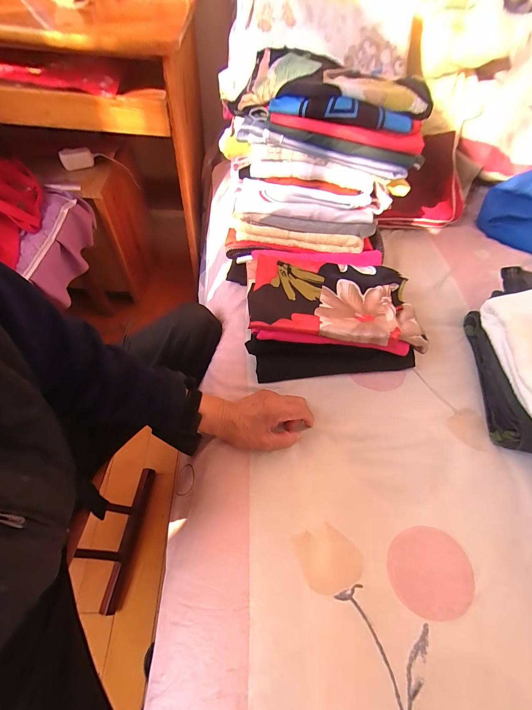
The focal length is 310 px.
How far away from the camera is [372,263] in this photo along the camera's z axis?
0.586m

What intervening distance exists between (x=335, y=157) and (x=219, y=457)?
0.502 meters

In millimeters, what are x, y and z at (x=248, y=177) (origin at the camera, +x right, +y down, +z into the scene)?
(-31, -314, 547)

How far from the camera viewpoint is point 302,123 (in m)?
0.477

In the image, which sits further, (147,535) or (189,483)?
(147,535)

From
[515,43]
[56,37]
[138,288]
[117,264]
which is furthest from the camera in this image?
[138,288]

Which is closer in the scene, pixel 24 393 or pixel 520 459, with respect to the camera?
pixel 24 393

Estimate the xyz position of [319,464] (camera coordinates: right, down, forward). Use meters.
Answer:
(0.075, 0.154, 0.434)

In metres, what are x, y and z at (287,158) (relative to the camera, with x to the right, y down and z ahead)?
(0.037, -0.330, 0.518)

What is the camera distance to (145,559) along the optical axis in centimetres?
76.4

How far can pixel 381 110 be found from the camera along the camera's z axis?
44.7cm

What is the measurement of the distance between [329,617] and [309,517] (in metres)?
0.101

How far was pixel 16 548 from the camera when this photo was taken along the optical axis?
21.7cm

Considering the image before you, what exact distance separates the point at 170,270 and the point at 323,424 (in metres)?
0.920

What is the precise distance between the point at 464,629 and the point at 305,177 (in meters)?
0.659

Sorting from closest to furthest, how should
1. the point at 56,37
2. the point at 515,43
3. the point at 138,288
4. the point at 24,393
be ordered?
the point at 24,393, the point at 56,37, the point at 515,43, the point at 138,288

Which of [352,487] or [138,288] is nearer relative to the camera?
[352,487]

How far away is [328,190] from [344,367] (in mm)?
311

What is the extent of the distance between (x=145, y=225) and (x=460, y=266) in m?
0.992

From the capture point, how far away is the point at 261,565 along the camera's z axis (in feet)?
1.219

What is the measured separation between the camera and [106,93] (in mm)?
669

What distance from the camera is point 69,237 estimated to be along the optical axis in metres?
0.769

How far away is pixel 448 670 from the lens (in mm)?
330
